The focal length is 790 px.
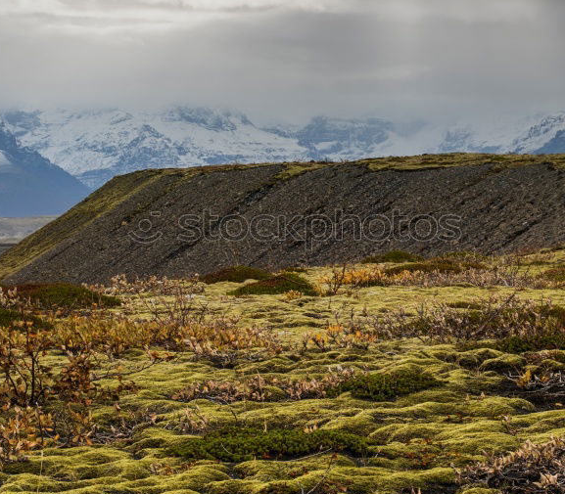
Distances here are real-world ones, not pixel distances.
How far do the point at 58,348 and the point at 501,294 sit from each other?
500 inches

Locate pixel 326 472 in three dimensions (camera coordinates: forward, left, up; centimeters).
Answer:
(982, -55, -280)

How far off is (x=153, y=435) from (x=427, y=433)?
4.06m

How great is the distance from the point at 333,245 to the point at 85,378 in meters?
64.6

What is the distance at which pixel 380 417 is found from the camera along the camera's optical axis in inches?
491

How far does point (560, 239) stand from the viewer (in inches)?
2304

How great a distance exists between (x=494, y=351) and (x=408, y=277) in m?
13.9

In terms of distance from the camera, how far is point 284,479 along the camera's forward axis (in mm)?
9798

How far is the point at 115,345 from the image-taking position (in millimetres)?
18082

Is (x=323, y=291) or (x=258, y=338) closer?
(x=258, y=338)

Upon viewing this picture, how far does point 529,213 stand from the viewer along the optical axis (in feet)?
224

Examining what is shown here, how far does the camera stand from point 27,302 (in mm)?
15662

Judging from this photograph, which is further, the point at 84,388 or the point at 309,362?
the point at 309,362

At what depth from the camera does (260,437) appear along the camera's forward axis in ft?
37.2

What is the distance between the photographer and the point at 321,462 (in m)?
10.4

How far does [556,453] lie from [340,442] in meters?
2.94

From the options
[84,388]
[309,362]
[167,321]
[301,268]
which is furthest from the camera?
[301,268]

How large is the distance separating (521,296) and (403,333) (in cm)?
680

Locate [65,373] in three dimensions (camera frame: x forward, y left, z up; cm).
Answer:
(1351, 369, -215)

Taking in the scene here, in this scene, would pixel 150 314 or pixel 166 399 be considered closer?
pixel 166 399

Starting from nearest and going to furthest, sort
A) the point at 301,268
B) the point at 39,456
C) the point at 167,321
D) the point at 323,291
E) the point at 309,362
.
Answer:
the point at 39,456
the point at 309,362
the point at 167,321
the point at 323,291
the point at 301,268

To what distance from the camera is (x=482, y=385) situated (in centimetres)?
1405

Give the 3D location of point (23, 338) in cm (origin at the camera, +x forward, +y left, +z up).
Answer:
(1467, 479, -170)
